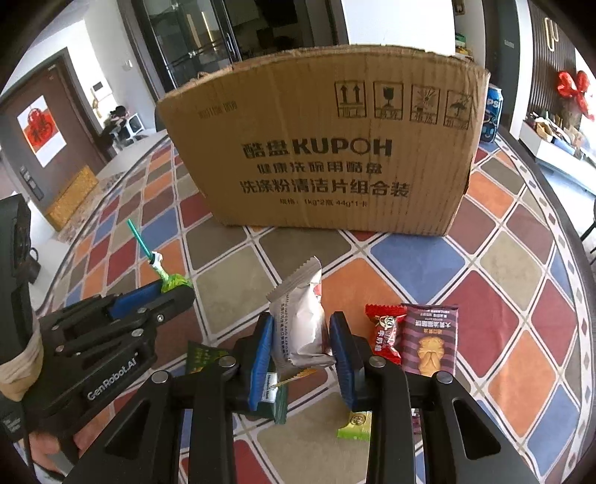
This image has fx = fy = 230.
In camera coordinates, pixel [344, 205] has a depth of 18 centimetres.
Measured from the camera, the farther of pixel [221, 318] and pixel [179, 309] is pixel [221, 318].
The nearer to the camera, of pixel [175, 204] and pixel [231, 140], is pixel [231, 140].
